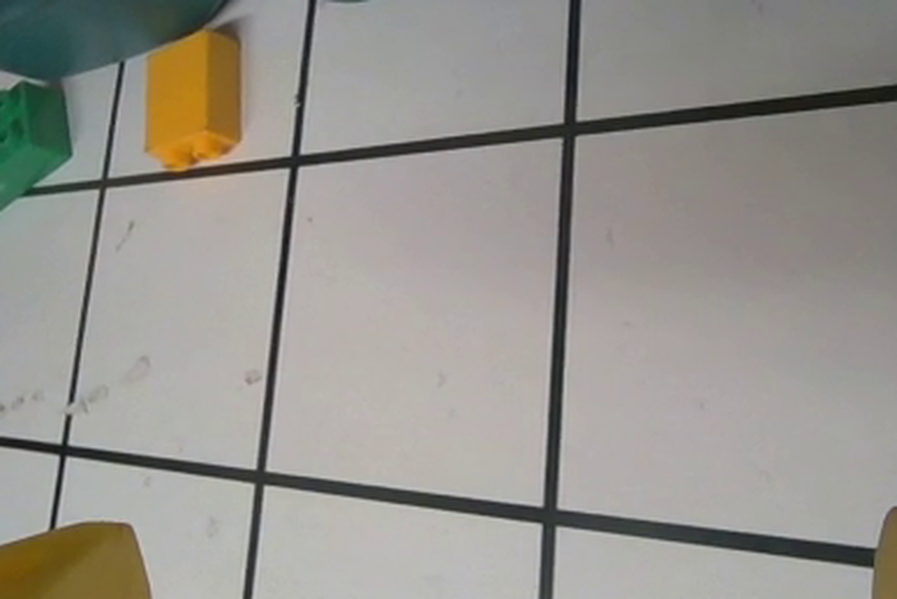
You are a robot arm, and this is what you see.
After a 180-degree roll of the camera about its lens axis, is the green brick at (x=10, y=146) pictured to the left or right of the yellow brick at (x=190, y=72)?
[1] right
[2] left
1

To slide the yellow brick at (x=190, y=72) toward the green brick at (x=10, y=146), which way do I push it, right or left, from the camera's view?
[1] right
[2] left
2

